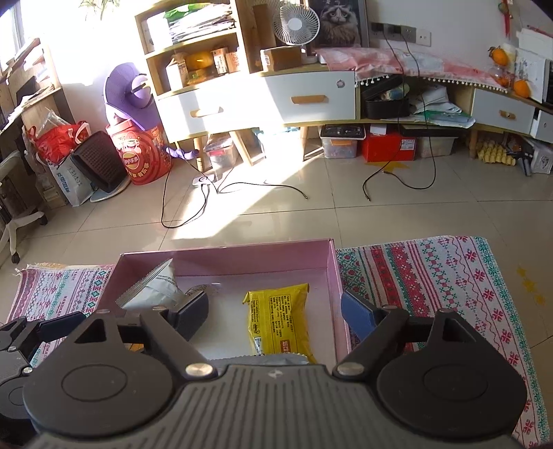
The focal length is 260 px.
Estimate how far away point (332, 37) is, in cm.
84.6
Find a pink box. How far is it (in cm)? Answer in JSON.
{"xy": [242, 268], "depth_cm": 28.0}
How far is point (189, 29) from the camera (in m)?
0.644
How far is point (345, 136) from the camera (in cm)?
94.8
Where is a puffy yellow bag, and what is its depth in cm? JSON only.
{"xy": [277, 325], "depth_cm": 20.1}
